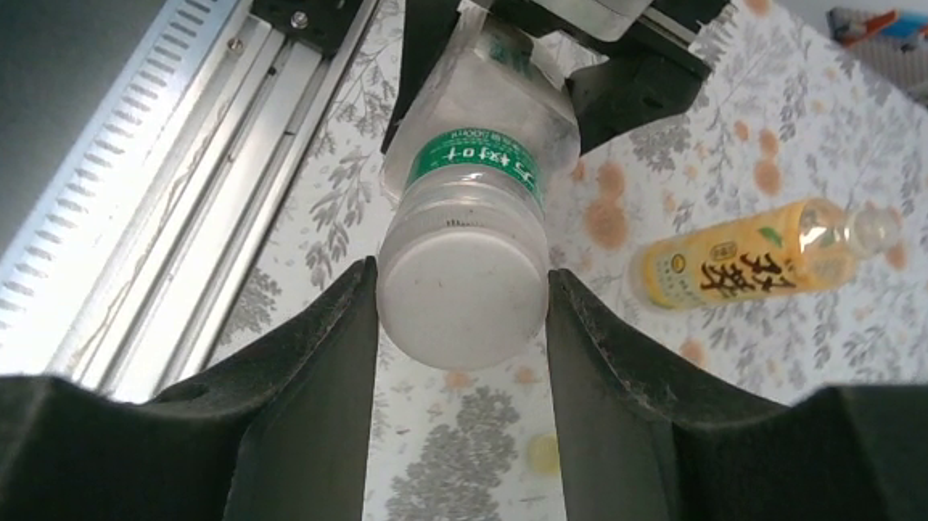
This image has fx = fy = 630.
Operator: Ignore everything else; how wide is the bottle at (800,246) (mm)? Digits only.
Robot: 58
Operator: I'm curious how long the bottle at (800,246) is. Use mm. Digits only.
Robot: 210
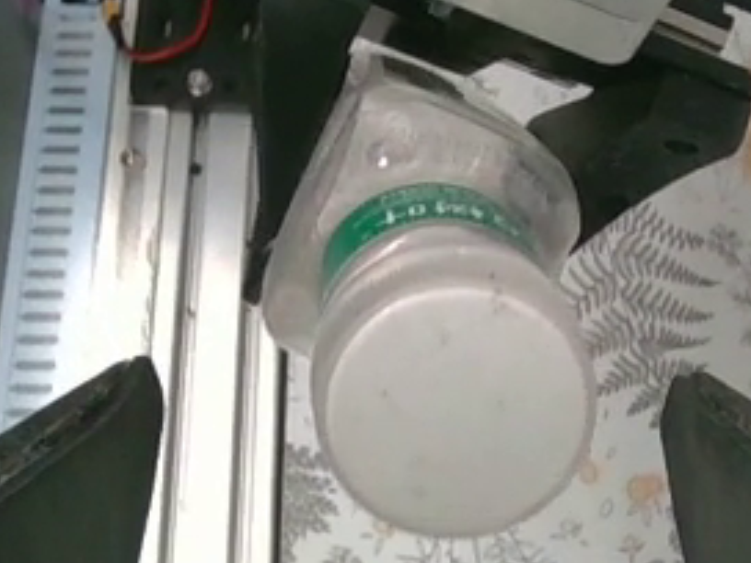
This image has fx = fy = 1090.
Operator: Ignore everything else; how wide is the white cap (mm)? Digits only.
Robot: 38
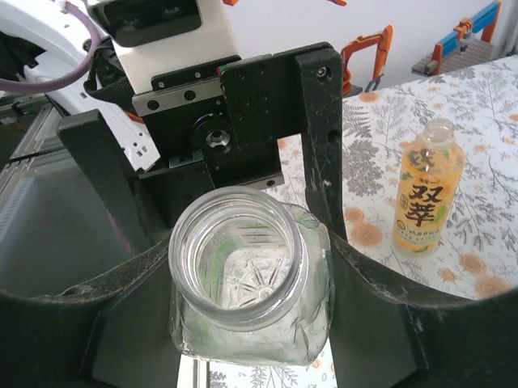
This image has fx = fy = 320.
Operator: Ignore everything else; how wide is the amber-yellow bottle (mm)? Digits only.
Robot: 61
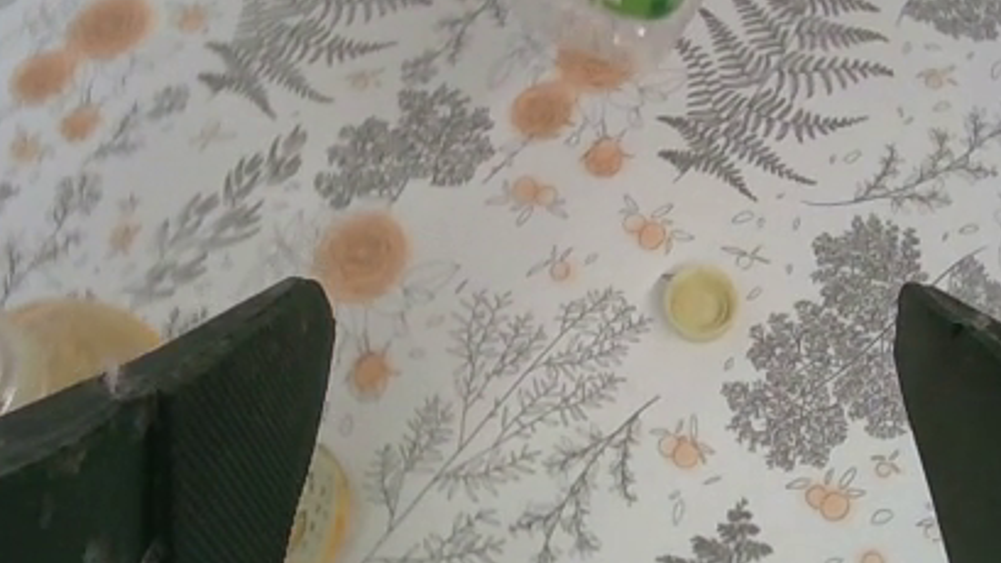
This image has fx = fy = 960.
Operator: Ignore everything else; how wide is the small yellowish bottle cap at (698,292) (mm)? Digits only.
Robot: 31
